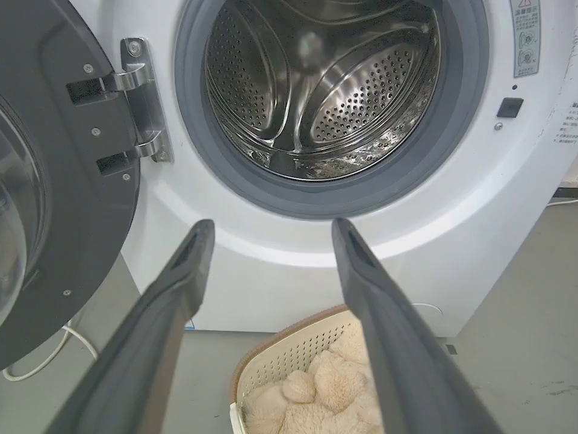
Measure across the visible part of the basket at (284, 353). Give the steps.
Real size ≈ 20.7 cm
Opposite edges: (230, 409), (329, 308)
Size in pixels = sqrt((329 - 230)^2 + (409 - 308)^2) = 141 px
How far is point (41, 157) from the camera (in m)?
0.264
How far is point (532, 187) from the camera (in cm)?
35.8
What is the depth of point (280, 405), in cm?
42.5
